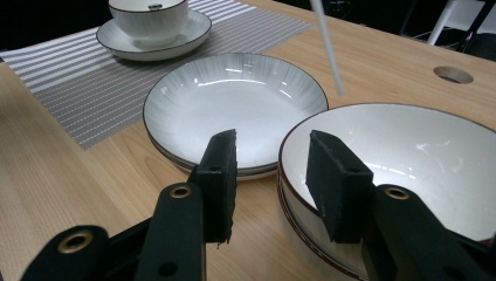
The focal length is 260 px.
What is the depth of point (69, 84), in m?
0.34
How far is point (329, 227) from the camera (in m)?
0.08
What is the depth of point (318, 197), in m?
0.09
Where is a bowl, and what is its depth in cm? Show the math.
Position in the image: (150, 20)
Edge pixels: (116, 22), (185, 22)
Size in pixels = 185 - 116 = 69 px
True size ≈ 9.7 cm
Distance = focal length × true size / size in pixels = 260 × 9.7 / 69 = 36.6 cm
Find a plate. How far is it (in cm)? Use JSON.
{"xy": [247, 93], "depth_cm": 30.4}
